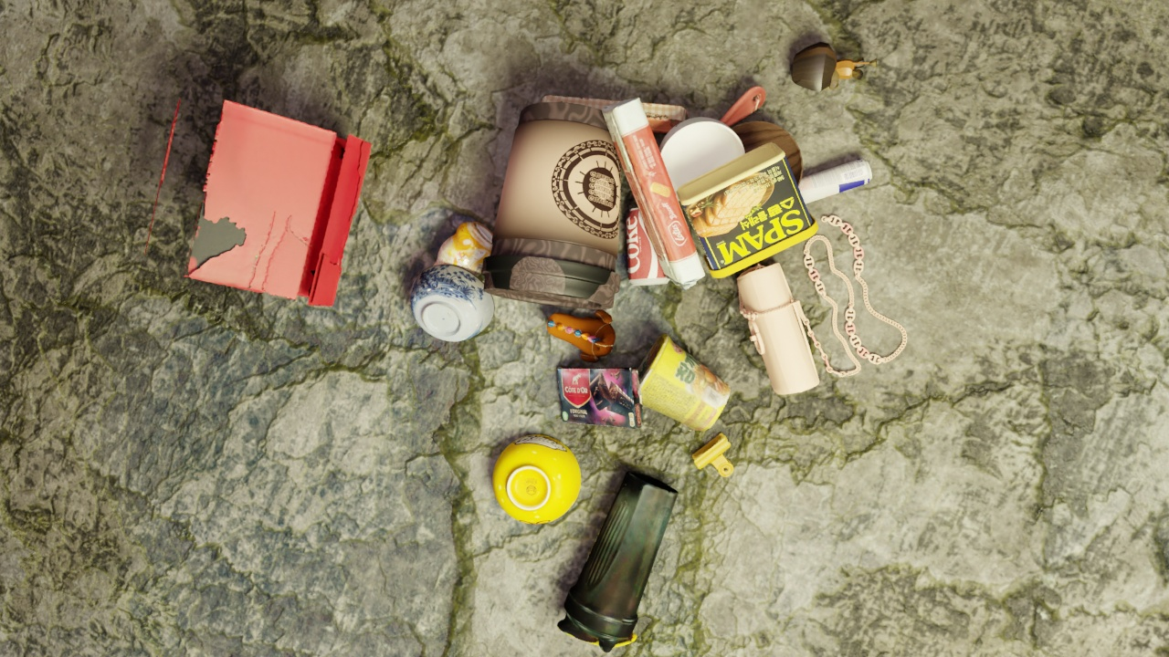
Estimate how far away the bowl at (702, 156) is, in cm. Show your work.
Edges: (669, 177), (740, 138)
Physical size ~ 9.9 cm
Size in the image = sqrt((740 - 669)**2 + (177 - 138)**2) = 81 px
Focal length ~ 840 px
Depth = focal length * physical size / size in the image = 840 * 9.9 / 81 = 102.7 cm
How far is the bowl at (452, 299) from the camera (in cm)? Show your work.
Edges: (410, 304), (493, 304)
Physical size ~ 10.8 cm
Size in the image = 493 - 410 = 83 px
Depth = focal length * physical size / size in the image = 840 * 10.8 / 83 = 109.3 cm
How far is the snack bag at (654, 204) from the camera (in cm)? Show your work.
Edges: (620, 102), (689, 287)
Physical size ~ 23.2 cm
Size in the image = sqrt((689 - 620)**2 + (287 - 102)**2) = 197 px
Depth = focal length * physical size / size in the image = 840 * 23.2 / 197 = 98.9 cm
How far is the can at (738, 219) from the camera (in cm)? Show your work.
Edges: (692, 231), (798, 181)
Physical size ~ 13.8 cm
Size in the image = sqrt((798 - 692)**2 + (231 - 181)**2) = 117 px
Depth = focal length * physical size / size in the image = 840 * 13.8 / 117 = 99.1 cm
